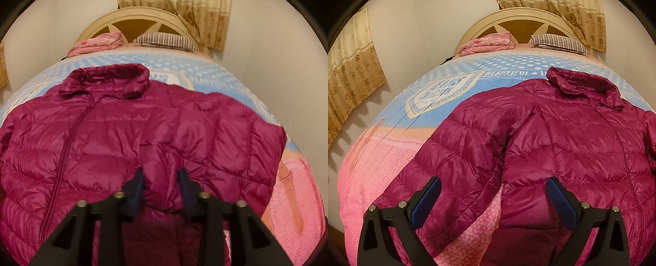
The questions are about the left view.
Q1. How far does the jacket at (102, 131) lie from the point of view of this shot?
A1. About 7 inches

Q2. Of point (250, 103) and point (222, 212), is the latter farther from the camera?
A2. No

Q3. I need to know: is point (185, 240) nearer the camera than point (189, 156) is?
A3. Yes

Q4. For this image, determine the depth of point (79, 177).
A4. About 5 inches

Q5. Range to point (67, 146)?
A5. About 6 inches

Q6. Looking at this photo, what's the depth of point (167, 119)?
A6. About 6 inches

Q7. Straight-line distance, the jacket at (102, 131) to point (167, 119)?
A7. About 4 inches

